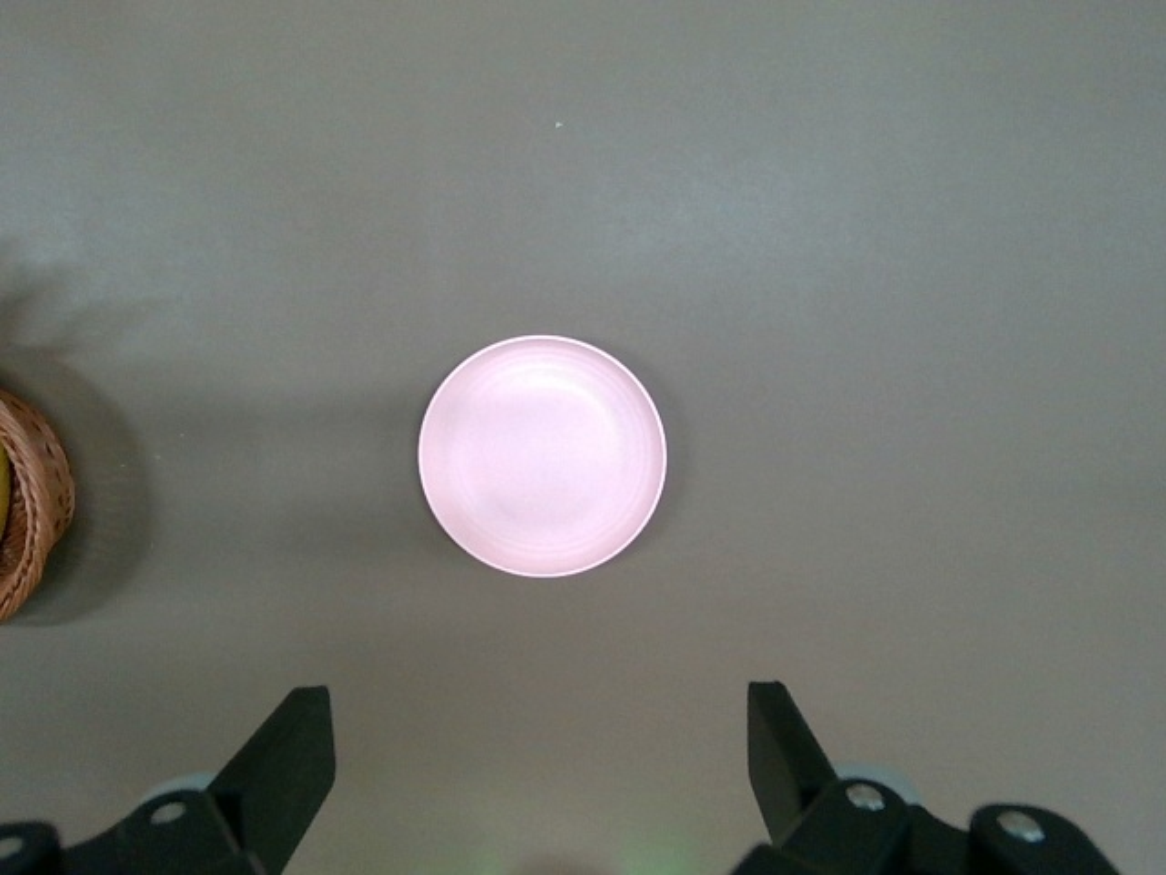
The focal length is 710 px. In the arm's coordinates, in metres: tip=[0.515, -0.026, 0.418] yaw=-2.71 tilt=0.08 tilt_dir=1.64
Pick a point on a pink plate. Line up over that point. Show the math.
Pink plate: at (543, 454)
Spot straight below the gripper: (582, 419)
Offset right in the picture ≈ -0.032 m
Offset up in the picture ≈ -0.029 m
Picture right, in the arm's axes = (cos(yaw), sin(yaw)) = (cos(-2.71), sin(-2.71)) = (-0.908, -0.418)
Picture up, in the arm's axes = (-sin(yaw), cos(yaw)) = (0.418, -0.908)
Move = offset right × picture right + offset up × picture up = -0.032 × (-0.908, -0.418) + (-0.029) × (0.418, -0.908) = (0.017, 0.040) m
Goal = tip + move = (0.515, -0.026) + (0.017, 0.040) = (0.532, 0.014) m
Distance to move = √(0.017² + 0.040²) = 0.043 m
Lined up before the move (within 0.02 m)? 0.043 ≥ 0.02, so no
